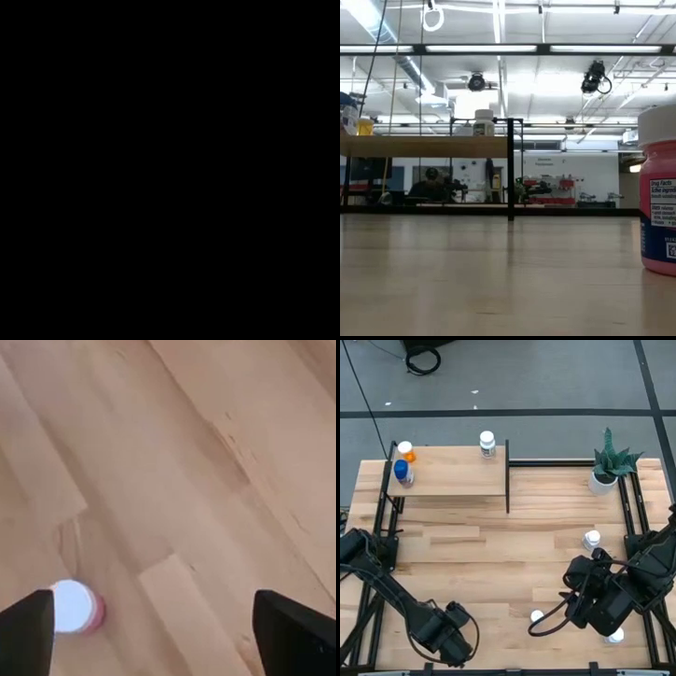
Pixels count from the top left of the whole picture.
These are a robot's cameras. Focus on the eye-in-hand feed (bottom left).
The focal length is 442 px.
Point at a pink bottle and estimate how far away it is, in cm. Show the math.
Pixel: (76, 610)
Endpoints: (78, 580), (78, 633)
Size in the image = 633 − 580 = 53 px
Real size ≈ 3.8 cm
Depth = focal length × real size ÷ size in the image = 442 × 3.8 ÷ 53 = 31.7 cm
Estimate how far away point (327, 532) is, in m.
0.384
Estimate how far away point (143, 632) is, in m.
0.382
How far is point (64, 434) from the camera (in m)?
0.439
